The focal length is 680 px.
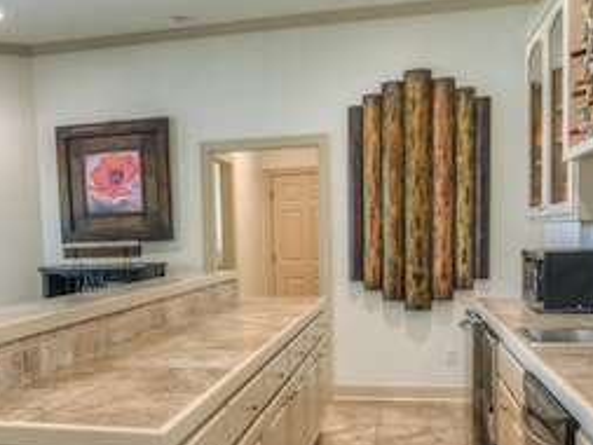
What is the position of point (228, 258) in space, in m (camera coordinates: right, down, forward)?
(-0.58, 0.32, 5.64)

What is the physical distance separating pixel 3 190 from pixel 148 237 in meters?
1.32

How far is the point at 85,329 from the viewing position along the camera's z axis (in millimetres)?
2339

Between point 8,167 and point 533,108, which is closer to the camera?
point 533,108

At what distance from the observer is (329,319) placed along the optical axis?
519cm

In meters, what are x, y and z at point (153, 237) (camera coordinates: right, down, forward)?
(-1.19, 0.14, 5.50)

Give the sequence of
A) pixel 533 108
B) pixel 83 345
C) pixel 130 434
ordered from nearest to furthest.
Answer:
1. pixel 130 434
2. pixel 83 345
3. pixel 533 108

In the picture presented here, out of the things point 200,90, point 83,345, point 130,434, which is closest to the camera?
point 130,434

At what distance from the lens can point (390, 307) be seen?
5154 mm

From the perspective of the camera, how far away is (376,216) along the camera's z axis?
16.8 feet

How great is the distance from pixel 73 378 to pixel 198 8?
3.62 metres

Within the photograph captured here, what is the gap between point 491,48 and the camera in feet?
16.6

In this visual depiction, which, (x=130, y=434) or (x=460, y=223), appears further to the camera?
(x=460, y=223)

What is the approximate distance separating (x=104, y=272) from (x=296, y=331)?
2.81 metres

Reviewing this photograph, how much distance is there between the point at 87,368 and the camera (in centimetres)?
212

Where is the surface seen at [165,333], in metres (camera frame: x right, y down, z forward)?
(-0.58, 0.49, 2.89)

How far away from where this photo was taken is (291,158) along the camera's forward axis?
7.69m

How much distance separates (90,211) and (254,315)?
2.69 m

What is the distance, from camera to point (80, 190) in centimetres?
566

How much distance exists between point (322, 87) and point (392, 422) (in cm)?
252

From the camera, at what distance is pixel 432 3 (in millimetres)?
5111

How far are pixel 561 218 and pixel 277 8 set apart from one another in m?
2.56
